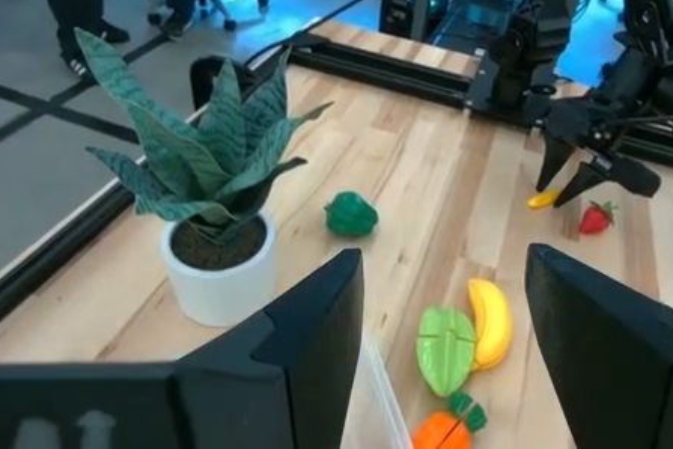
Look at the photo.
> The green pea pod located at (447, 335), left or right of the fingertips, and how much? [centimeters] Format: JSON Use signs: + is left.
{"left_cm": -3.2}
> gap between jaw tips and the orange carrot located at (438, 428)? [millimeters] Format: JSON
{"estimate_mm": 302}
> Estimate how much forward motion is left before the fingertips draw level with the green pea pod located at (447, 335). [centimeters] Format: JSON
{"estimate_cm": 25.5}
